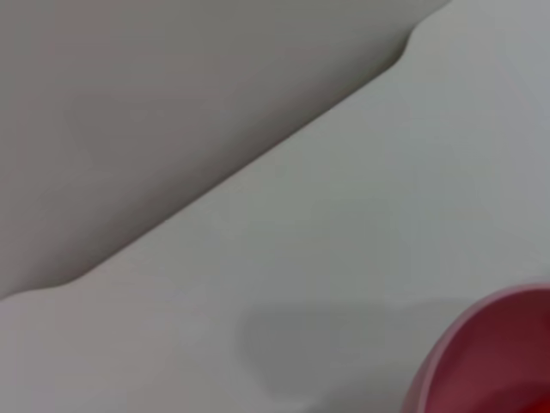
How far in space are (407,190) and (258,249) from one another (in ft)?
0.37

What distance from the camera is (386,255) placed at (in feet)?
1.11

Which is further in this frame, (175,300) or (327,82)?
(327,82)

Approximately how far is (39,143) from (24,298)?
12.1 centimetres

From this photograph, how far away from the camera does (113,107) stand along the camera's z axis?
324 millimetres

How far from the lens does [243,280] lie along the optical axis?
1.135 feet

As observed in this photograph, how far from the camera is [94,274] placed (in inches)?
14.46

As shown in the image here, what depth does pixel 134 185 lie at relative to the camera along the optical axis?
14.97 inches

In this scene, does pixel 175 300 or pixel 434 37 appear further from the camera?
pixel 434 37

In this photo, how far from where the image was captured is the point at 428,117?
0.40 meters

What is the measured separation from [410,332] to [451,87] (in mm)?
208

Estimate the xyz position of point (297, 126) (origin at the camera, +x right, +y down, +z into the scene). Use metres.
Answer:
(0.025, -0.073, 0.461)

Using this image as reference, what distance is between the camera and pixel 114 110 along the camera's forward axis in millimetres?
326

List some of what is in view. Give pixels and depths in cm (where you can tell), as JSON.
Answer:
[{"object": "white table", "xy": [343, 215], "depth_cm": 36.3}, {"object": "pink bowl", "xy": [482, 361]}]

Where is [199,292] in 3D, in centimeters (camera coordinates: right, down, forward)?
(-4.6, 5.5, 34.6)

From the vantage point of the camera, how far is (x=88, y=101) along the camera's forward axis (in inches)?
12.20

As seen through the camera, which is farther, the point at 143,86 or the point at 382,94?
the point at 382,94

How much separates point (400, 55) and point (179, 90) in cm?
23.6
